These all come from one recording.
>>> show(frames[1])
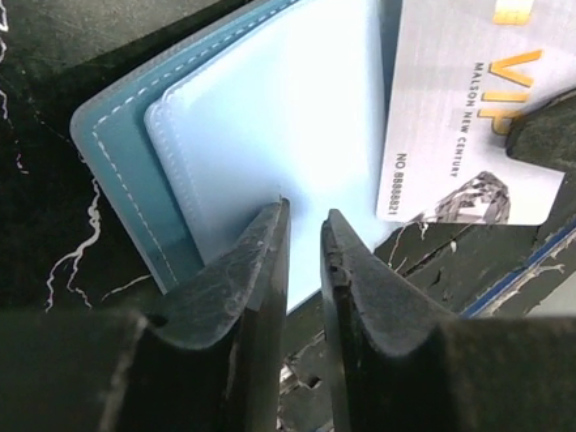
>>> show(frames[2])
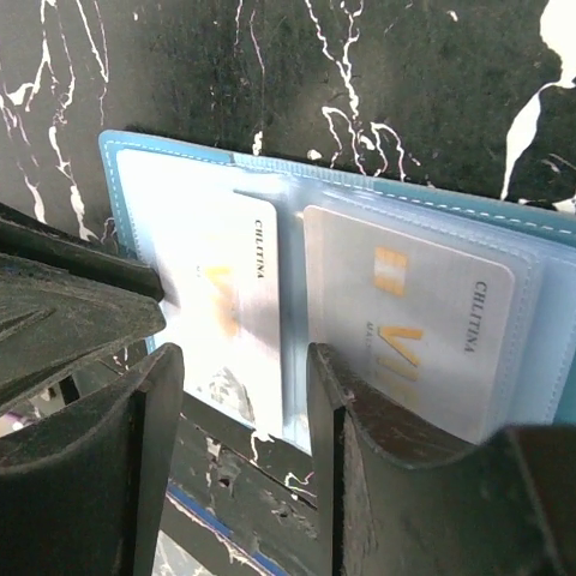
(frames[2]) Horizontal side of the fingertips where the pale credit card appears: right
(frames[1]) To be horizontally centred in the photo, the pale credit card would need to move left.
